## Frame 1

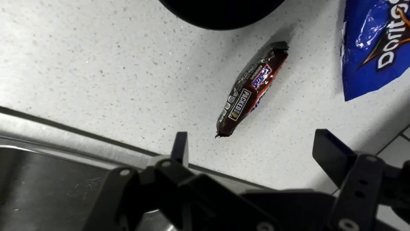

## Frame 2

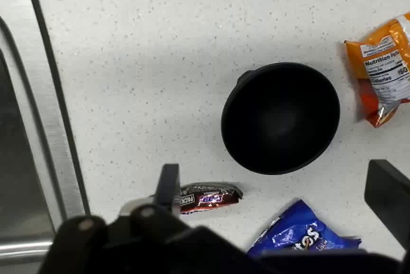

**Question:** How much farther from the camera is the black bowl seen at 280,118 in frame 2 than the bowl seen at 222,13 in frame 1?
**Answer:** 0.211 meters

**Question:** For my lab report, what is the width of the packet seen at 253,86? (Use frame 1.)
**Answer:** 0.032 meters

